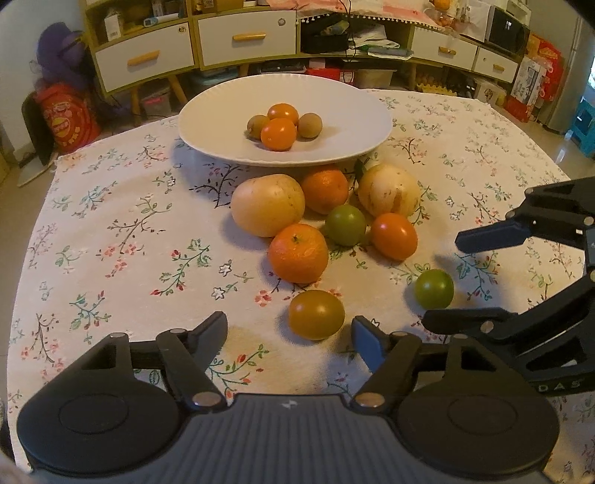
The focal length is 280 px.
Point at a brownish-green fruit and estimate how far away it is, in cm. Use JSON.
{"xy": [316, 315], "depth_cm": 14.5}
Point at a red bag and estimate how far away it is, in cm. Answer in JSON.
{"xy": [68, 119], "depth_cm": 76.5}
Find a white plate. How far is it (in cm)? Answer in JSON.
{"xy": [208, 130], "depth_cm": 24.1}
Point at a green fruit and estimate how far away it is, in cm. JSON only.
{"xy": [434, 288], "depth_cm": 15.6}
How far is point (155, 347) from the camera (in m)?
0.087
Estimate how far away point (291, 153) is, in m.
0.237
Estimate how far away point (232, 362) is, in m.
0.147
